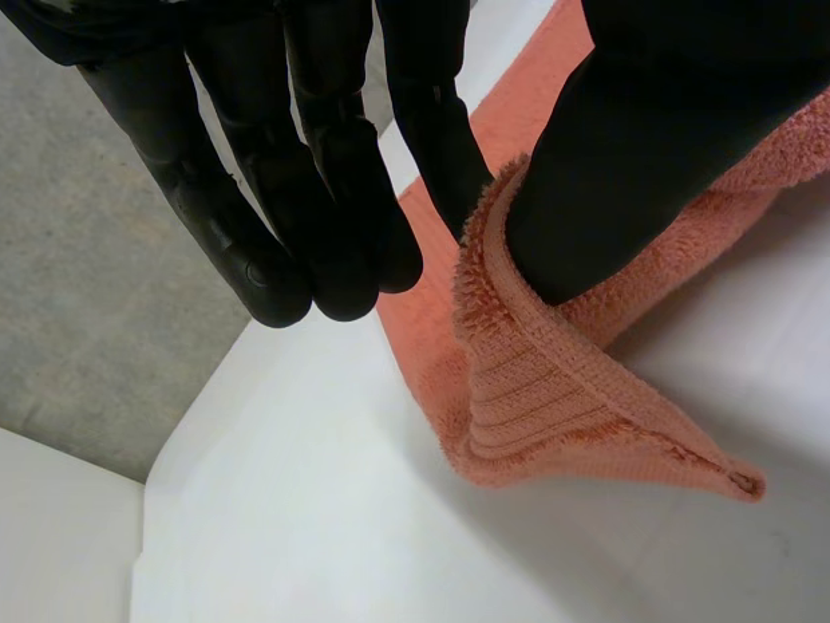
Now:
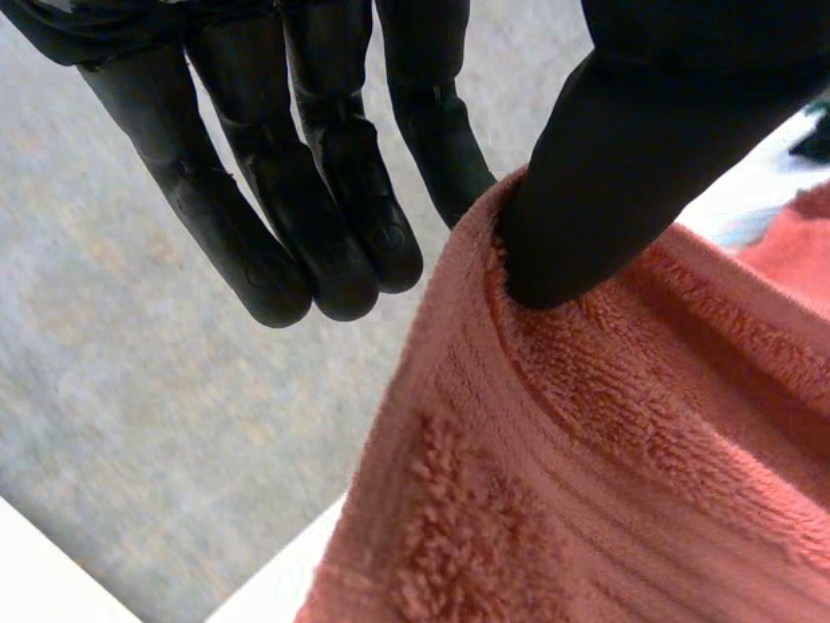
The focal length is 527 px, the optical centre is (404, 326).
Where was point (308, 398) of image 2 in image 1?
hidden
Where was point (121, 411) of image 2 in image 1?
out of view
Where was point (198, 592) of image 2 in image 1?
[143, 421]
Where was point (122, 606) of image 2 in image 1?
[56, 451]
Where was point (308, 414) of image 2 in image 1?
hidden
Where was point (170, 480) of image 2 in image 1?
[59, 305]
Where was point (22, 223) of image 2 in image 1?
out of view
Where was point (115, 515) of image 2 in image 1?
[6, 358]
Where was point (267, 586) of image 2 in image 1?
[212, 393]
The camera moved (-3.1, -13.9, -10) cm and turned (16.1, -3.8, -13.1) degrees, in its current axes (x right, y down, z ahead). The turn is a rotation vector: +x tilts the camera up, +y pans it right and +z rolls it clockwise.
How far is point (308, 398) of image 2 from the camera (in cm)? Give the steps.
In image 1: hidden, so can't triangulate
Depth by eye ≈ 71.0 cm
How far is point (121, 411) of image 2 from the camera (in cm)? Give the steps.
In image 1: out of view, so can't triangulate
Depth by eye ≈ 63.8 cm
